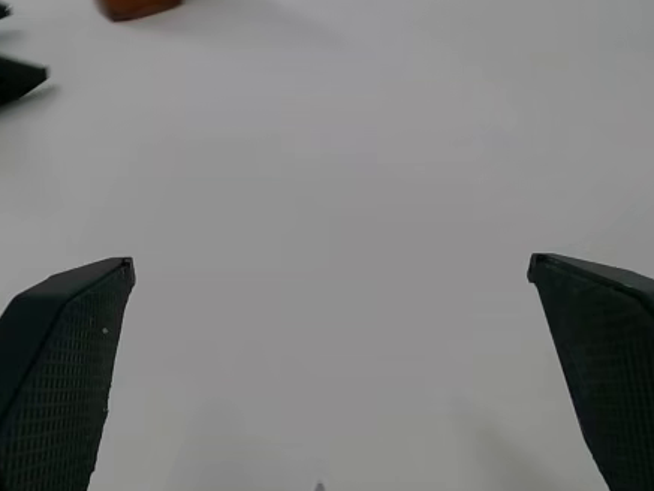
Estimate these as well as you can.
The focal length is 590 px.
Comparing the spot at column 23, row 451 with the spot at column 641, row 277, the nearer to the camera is the spot at column 23, row 451.
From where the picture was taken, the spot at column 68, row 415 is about 7.0 centimetres away.
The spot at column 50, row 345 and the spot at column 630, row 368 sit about 7.2 centimetres from each other.
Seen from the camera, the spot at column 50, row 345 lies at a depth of 6.6 centimetres.
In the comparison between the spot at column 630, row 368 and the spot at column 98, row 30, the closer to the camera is the spot at column 630, row 368.
